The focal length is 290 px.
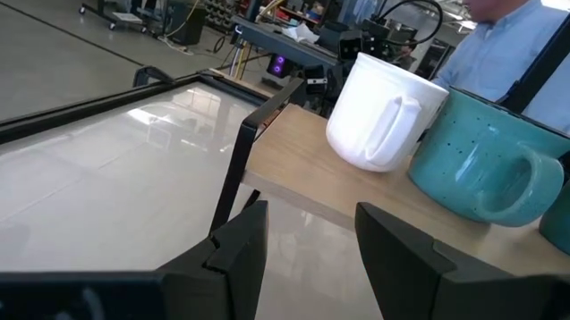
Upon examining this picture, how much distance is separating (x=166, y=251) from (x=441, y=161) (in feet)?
0.887

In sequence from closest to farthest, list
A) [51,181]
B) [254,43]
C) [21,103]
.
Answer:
1. [51,181]
2. [254,43]
3. [21,103]

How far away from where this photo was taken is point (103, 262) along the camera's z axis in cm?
24.1

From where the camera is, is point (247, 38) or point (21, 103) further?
point (21, 103)

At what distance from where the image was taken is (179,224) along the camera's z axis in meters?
0.296

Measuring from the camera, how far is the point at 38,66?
6.371 feet

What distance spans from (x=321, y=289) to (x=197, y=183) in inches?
7.45

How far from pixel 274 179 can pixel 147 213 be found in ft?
0.529

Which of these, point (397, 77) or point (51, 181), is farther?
point (51, 181)

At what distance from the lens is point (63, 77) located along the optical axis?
76.32 inches

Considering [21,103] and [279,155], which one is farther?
[21,103]

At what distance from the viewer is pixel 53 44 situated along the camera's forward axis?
7.450 feet

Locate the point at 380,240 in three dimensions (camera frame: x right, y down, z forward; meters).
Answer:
(0.028, 0.023, 0.083)

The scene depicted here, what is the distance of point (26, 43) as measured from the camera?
2146 mm

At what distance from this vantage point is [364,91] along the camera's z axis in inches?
9.24

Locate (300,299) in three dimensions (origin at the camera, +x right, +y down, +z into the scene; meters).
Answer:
(0.015, 0.135, 0.276)

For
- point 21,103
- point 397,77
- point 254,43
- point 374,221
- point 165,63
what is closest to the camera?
point 374,221

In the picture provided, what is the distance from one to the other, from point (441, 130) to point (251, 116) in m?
0.184

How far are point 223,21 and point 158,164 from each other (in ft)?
12.214

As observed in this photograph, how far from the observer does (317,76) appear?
53.4 cm

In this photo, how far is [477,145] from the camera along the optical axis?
0.784 ft

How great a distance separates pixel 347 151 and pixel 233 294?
0.699 ft

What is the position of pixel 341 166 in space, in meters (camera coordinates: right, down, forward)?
(0.052, 0.006, 0.267)
